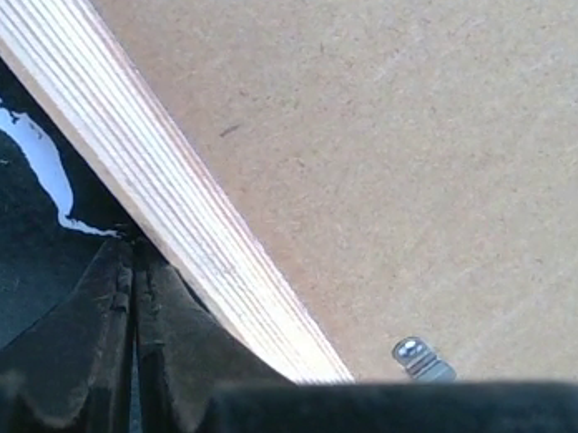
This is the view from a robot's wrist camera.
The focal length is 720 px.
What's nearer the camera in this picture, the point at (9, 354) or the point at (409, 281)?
The point at (9, 354)

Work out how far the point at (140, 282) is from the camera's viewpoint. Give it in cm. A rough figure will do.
11 cm

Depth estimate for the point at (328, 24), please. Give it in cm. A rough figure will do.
13 cm

